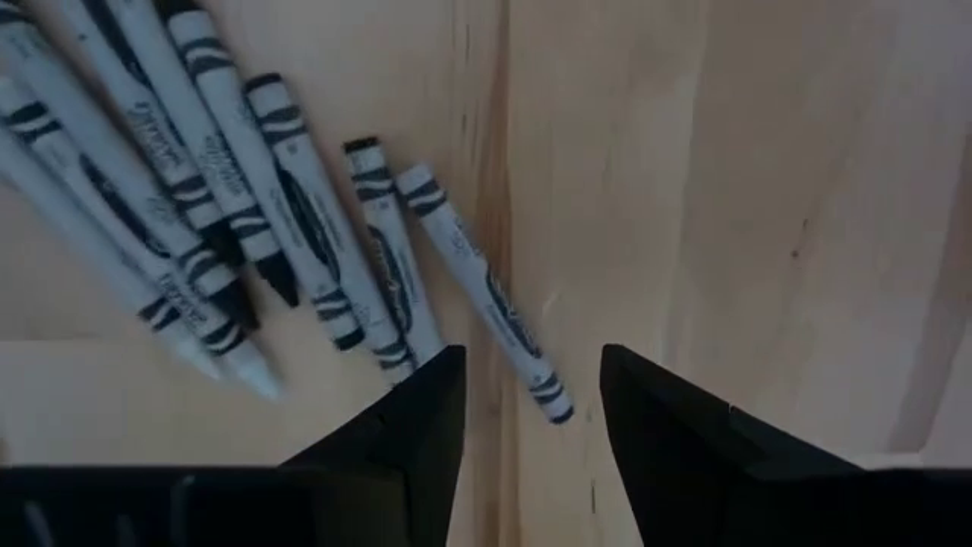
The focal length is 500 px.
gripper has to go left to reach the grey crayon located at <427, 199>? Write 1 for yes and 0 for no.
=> 1
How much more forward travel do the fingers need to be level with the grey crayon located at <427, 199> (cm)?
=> 1.9
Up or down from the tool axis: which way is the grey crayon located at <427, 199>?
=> up
